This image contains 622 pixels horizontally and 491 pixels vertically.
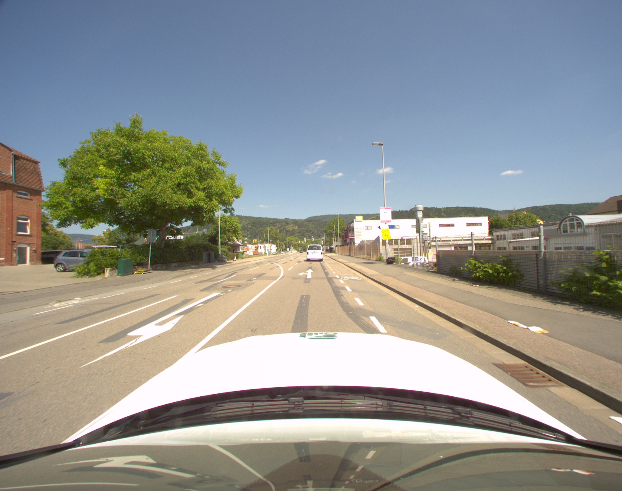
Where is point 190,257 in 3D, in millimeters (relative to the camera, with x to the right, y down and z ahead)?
(-12614, 1364, 23561)

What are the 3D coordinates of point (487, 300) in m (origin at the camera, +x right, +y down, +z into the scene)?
(4.31, 1.39, 5.82)

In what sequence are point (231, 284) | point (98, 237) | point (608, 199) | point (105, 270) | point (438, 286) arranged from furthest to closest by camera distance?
1. point (98, 237)
2. point (608, 199)
3. point (105, 270)
4. point (231, 284)
5. point (438, 286)

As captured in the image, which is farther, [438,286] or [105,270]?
[105,270]

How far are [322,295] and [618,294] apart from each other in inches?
253

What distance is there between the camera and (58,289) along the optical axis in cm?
1106

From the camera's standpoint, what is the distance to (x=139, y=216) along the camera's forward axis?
16.9m

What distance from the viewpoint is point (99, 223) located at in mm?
16949

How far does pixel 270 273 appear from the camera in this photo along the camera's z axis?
1540cm

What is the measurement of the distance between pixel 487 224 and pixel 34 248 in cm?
8882

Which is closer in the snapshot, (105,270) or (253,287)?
(253,287)

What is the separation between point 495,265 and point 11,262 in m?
42.2

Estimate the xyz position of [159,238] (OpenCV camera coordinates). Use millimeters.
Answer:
(-13687, -468, 20442)

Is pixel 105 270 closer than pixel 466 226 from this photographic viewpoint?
Yes

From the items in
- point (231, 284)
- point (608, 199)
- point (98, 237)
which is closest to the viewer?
point (231, 284)

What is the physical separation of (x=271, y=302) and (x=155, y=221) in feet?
64.2

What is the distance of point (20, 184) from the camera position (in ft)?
85.4

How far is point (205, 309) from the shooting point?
6123mm

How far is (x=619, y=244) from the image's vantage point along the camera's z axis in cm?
437

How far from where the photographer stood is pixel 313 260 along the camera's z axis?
26.2 m

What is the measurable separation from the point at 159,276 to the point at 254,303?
12787mm

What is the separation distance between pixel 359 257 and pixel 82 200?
25728mm

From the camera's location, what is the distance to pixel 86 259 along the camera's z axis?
14025mm
